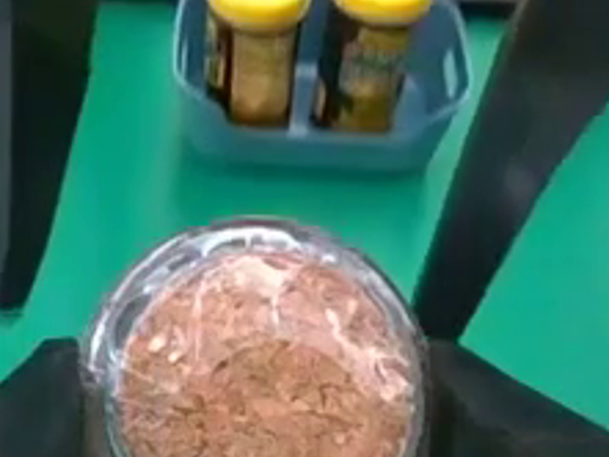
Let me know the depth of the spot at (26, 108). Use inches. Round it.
6 in.
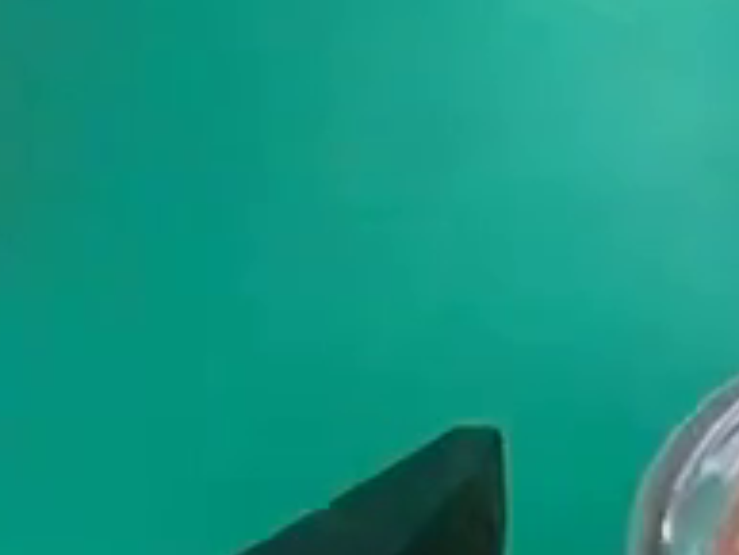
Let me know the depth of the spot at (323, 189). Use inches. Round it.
6 in.
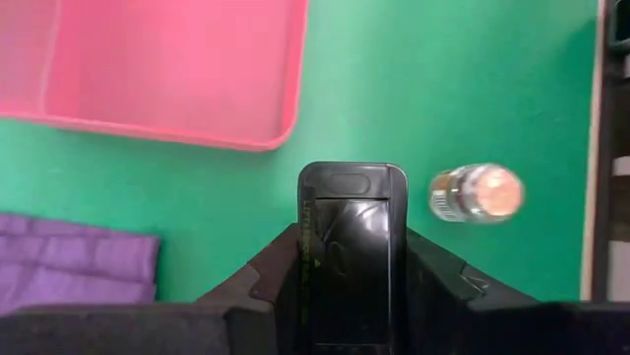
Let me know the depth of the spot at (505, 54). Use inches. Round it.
11 in.
